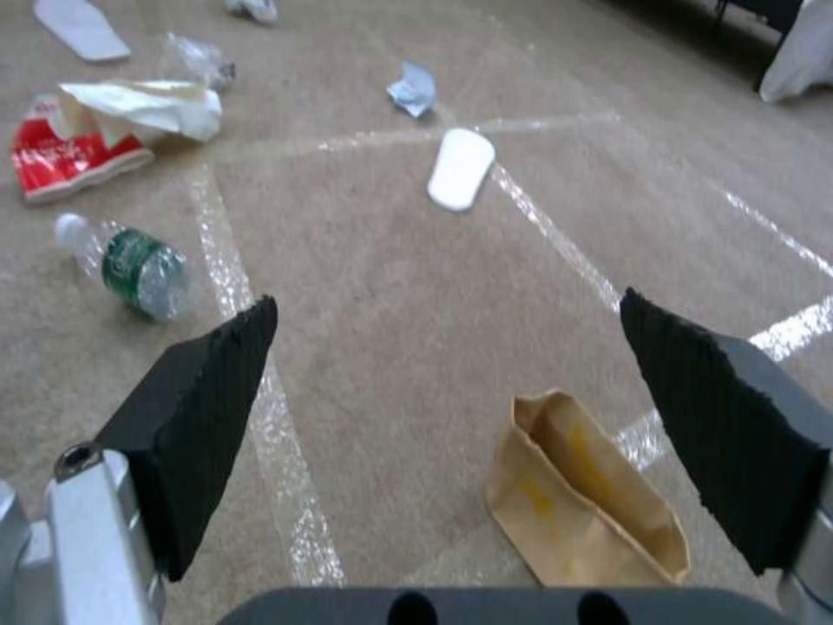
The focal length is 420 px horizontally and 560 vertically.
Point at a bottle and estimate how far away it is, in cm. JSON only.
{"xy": [143, 270], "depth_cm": 44.4}
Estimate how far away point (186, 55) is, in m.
0.784
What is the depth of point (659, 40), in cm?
198.9
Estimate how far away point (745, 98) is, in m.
1.653
